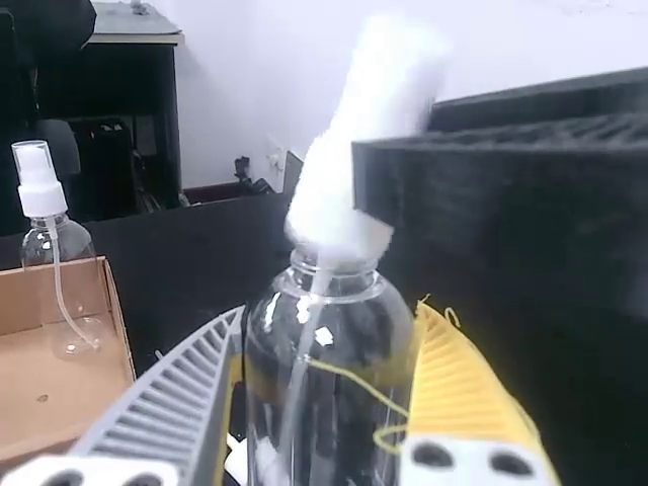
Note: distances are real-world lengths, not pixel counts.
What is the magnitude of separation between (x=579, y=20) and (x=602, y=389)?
0.584 metres

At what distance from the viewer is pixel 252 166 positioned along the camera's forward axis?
1.827 meters

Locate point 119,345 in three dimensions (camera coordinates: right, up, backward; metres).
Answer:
(-0.146, -0.084, -0.350)

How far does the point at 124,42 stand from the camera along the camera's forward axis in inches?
53.76

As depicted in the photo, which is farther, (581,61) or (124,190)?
(124,190)

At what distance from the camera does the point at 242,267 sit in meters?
0.460

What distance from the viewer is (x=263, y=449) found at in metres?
0.118

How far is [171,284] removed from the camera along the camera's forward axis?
1.402 feet

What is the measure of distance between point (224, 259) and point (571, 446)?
332 mm

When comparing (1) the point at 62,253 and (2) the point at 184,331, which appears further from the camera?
(2) the point at 184,331

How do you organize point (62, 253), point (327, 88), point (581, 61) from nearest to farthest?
point (62, 253) < point (581, 61) < point (327, 88)

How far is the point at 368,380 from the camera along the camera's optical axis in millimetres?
107

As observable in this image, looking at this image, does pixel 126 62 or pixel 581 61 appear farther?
pixel 126 62

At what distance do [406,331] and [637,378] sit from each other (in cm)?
37.3

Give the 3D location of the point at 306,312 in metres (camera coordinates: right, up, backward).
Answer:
(-0.001, -0.018, -0.110)

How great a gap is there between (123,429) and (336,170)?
66 mm

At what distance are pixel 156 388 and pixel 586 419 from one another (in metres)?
0.353

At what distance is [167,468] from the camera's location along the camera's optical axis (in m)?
0.072

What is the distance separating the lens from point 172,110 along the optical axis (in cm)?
153.9

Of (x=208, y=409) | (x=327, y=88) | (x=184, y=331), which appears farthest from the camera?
(x=327, y=88)

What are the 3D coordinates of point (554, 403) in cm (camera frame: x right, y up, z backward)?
(18.3, -12.7, -34.9)

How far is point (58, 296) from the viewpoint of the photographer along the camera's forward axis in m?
0.312
